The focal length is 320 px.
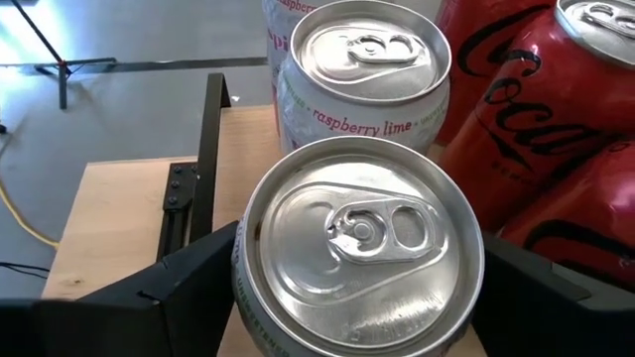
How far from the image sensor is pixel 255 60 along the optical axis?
1824mm

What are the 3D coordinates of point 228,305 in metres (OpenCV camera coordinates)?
(-0.026, 0.035, 0.091)

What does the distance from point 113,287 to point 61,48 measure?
2.418m

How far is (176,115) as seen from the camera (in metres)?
1.579

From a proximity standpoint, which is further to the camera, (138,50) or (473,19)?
(138,50)

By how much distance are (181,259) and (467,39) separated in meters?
0.170

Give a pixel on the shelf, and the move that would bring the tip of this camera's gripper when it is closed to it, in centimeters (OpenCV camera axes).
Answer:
(129, 218), offset (-22.4, 2.3, 25.0)

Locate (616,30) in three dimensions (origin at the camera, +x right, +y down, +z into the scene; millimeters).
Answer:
(105, -53, 113)

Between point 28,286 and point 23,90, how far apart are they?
3.574 feet

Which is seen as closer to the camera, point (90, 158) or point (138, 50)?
point (90, 158)

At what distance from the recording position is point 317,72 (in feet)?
0.354

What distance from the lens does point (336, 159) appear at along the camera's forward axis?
0.090 m

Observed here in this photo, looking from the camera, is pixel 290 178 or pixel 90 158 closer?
pixel 290 178

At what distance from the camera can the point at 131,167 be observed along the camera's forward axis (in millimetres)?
394

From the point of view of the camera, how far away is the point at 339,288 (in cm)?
7.3

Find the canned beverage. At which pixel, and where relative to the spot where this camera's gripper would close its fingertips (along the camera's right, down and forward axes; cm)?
(362, 238), offset (0.0, -0.5, -3.2)

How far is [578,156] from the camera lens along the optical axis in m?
0.127

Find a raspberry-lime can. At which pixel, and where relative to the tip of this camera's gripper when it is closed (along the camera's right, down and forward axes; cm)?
(362, 59), offset (0.5, -6.1, 0.1)

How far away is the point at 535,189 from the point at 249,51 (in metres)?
1.954

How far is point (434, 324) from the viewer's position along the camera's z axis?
7.1cm
